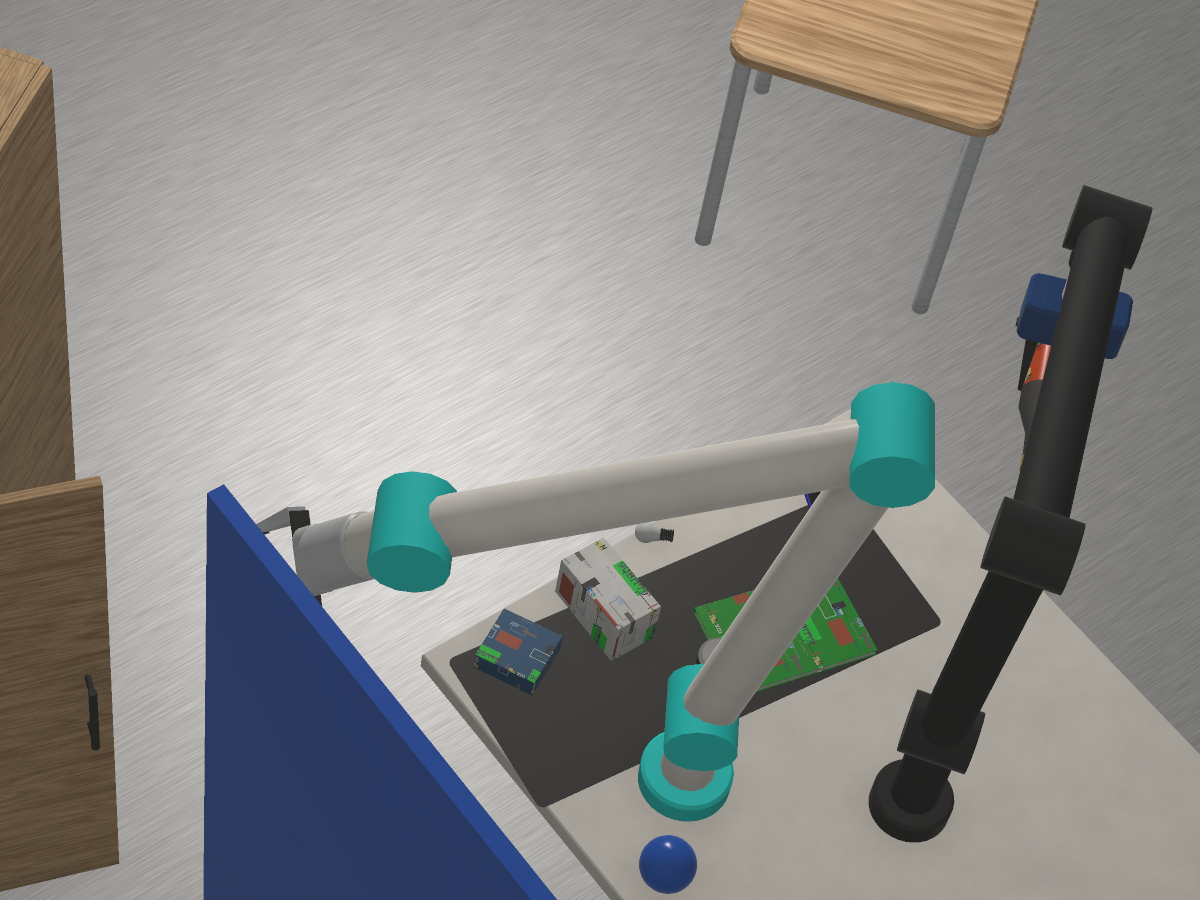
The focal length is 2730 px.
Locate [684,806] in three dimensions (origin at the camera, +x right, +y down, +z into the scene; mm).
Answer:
(98, 413, 3166)

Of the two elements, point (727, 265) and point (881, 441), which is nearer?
point (881, 441)

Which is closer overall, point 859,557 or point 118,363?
point 859,557

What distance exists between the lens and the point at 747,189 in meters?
4.675

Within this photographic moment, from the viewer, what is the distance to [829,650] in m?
3.347

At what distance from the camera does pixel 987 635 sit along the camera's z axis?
9.079 ft

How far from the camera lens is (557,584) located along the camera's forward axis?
10.977 ft

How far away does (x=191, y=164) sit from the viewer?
455.7cm

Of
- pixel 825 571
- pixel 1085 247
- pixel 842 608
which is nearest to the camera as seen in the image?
pixel 825 571

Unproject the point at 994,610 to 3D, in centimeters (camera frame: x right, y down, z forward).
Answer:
(39.2, 15.9, 271.5)

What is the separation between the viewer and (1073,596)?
4250mm

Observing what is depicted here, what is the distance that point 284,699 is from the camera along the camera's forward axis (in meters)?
2.809

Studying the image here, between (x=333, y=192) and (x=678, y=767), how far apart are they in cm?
170.7

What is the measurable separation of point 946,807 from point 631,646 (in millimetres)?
425

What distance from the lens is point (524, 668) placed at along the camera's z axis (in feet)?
10.683

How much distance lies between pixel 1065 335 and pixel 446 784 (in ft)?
2.704

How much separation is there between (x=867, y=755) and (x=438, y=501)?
0.787 meters
